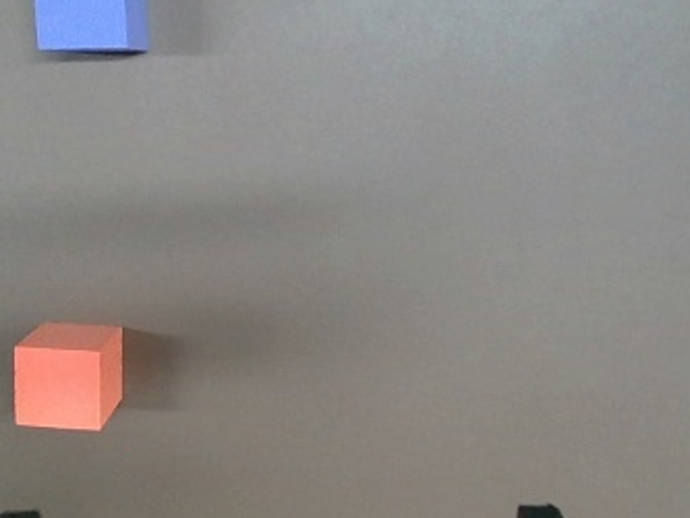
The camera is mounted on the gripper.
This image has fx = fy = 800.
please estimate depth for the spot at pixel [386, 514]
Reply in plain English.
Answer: The spot at pixel [386, 514] lies at roughly 66.8 centimetres from the camera.
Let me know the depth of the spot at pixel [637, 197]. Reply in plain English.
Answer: The estimated depth of the spot at pixel [637, 197] from the camera is 60.5 centimetres.
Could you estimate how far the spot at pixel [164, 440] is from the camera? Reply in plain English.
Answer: In this image, the depth of the spot at pixel [164, 440] is roughly 65.1 centimetres.
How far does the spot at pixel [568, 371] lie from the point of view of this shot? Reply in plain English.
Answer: Relative to the camera, the spot at pixel [568, 371] sits at a depth of 63.9 centimetres.
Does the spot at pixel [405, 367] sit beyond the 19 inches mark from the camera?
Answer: yes
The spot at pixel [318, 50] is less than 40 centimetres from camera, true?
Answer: no
